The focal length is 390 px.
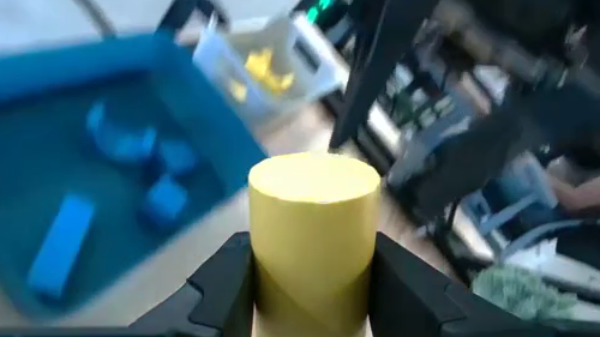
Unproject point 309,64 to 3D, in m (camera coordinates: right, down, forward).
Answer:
(0.013, -0.162, 0.616)

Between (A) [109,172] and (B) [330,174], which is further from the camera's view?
(A) [109,172]

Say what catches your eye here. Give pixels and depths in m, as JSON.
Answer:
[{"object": "yellow cylinder block", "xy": [313, 242], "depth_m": 0.081}]

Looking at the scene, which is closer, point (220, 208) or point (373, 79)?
point (373, 79)

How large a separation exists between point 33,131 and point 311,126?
403 millimetres

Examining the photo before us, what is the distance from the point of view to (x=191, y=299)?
0.066 meters

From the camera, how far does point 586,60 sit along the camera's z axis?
0.160m

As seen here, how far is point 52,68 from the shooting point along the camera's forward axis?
0.316 metres

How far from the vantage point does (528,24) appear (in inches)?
6.22

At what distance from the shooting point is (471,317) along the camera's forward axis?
63 millimetres

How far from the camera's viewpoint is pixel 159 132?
413 mm

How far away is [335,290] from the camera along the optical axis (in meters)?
0.086

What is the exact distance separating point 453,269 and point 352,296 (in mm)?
666

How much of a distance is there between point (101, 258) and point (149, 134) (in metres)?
0.123

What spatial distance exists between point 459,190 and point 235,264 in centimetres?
12.4

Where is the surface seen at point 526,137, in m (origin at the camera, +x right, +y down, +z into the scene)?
(0.092, -0.013, 0.166)

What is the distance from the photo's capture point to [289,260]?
0.083 metres

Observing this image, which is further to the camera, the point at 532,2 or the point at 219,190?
the point at 219,190
